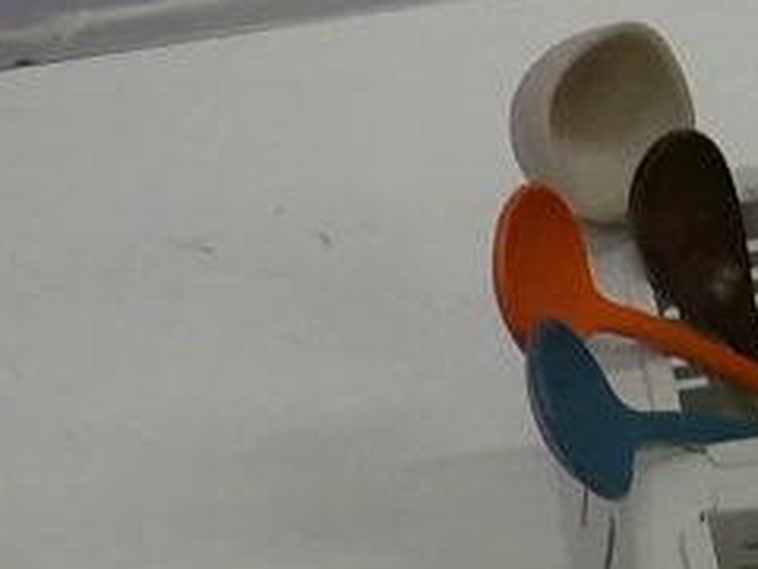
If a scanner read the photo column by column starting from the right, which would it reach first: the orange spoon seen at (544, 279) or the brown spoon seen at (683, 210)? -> the brown spoon
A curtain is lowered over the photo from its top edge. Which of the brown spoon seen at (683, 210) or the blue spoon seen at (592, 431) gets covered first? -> the brown spoon
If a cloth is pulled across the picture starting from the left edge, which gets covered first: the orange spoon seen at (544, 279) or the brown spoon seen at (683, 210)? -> the orange spoon
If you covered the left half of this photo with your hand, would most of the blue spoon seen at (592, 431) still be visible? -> yes
